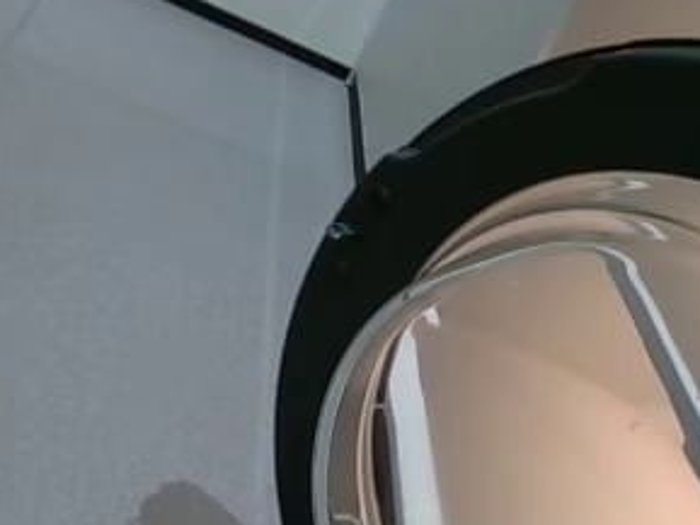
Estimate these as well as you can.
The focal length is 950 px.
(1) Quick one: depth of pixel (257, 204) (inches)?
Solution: 49.9
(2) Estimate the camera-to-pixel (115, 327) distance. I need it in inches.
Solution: 36.8
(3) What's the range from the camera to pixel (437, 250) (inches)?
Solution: 19.6
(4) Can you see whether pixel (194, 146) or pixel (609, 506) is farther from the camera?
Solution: pixel (194, 146)
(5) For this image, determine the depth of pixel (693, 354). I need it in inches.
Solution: 15.4
